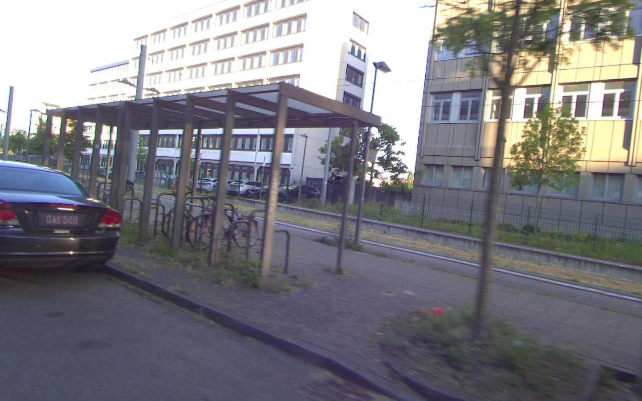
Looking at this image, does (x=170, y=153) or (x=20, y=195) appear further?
(x=170, y=153)

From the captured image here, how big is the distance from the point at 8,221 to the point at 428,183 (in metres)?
28.7

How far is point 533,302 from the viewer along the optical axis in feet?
21.1

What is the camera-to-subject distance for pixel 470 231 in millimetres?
20850

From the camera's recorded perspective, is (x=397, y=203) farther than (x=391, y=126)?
No

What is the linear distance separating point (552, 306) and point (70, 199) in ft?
23.5

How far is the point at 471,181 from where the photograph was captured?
28.3m

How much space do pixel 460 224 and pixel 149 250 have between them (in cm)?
2007

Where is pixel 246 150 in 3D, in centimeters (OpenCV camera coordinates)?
(-895, -585, 4933)

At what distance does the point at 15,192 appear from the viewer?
15.4ft

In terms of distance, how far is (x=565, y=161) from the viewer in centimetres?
1954

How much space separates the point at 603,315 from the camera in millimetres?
6054

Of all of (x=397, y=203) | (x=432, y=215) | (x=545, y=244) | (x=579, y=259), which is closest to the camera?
(x=579, y=259)

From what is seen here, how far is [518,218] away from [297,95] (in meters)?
24.1

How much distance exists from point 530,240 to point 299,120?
618 inches

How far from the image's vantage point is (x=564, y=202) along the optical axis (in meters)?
24.1

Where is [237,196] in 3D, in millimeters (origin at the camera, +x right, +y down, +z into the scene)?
(-6379, -338, 31439)

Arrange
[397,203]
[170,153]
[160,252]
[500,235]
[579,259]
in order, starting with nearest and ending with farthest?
[500,235] < [160,252] < [579,259] < [397,203] < [170,153]

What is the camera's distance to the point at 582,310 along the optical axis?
20.5 feet

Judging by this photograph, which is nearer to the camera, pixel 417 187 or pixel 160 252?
pixel 160 252

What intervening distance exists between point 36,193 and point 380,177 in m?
32.0

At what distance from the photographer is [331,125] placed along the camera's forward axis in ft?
26.3

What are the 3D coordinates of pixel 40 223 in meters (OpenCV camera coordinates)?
(-3.19, 0.25, 4.78)
